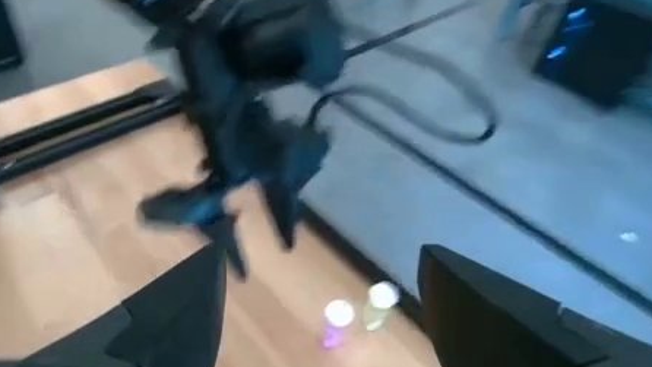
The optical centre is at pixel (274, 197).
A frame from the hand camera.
position of the bottle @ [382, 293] wrt camera, x right, y down, z forward, units centimeters?

(12.0, 10.9, 50.8)

